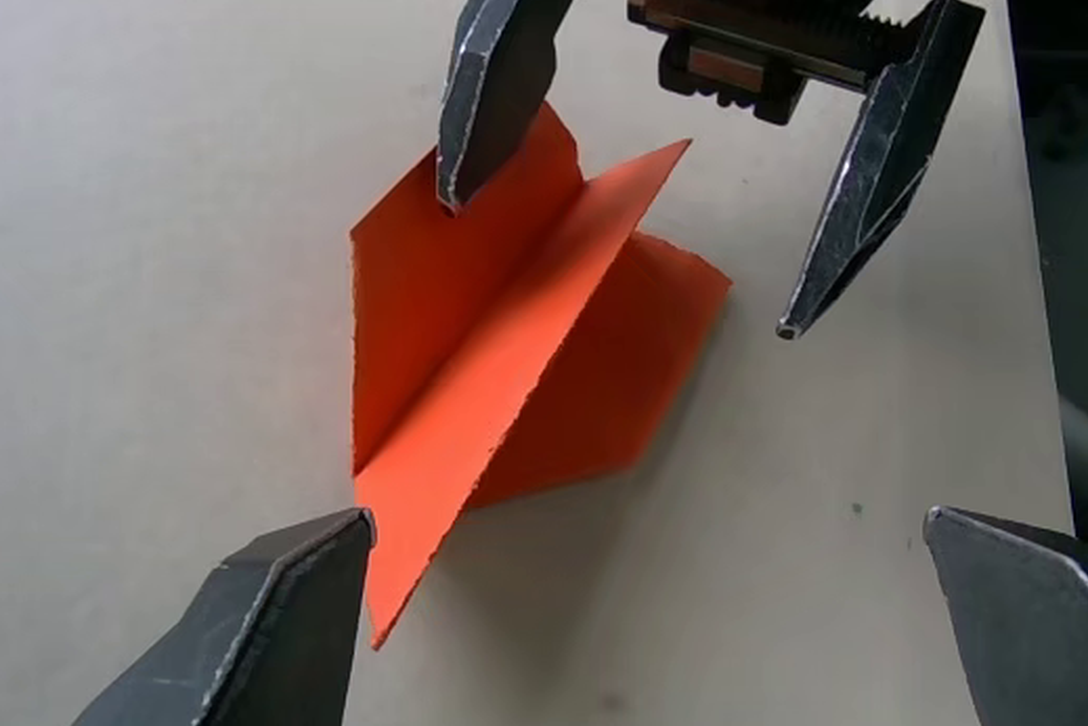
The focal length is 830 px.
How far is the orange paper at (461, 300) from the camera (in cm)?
17.8
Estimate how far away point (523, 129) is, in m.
0.18
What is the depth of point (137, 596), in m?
0.15
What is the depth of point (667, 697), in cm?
16.9
